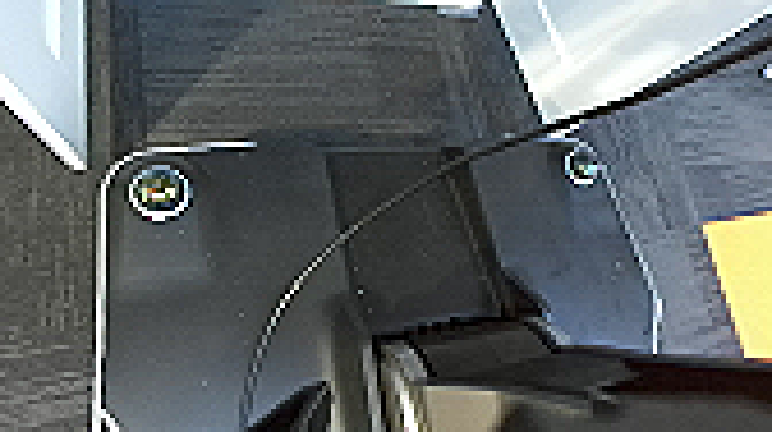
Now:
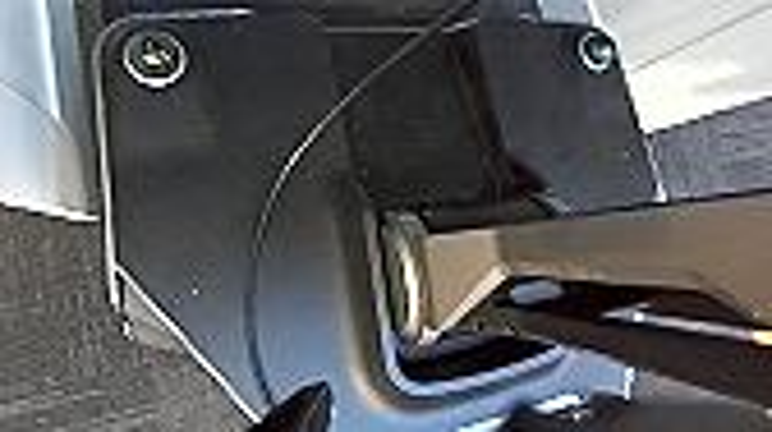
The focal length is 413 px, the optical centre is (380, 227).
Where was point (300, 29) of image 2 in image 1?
[301, 158]
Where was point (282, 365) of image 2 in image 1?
out of view
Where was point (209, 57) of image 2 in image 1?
[212, 189]
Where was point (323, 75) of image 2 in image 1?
[323, 201]
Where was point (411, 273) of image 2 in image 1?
[411, 419]
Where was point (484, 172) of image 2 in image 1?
[481, 288]
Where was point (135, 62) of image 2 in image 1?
[140, 196]
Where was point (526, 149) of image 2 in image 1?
[521, 266]
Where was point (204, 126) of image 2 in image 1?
[204, 257]
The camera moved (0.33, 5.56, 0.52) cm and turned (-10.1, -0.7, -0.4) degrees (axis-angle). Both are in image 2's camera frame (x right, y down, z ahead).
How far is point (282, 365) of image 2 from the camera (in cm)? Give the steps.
Match in image 1: out of view, so can't triangulate
Depth ≈ 37.9 cm
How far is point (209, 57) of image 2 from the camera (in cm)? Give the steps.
Match in image 1: (212, 189)
Lens distortion: small
Without the rotation = (212, 189) rotated by (10.1, 0.7, 0.4) degrees = (213, 113)
Parallax in y = 113 - 57 = 56 px
Pixels from centre = 113 - 227 = -114 px
Depth = (focal length * move down - pixels from centre * move ahead) / parallax = (413 * 5.56 - (-114) * 0.52) / 56 = (2296.28 - (-59.28)) / 56 = 2355.56 / 56 = 42.1 cm
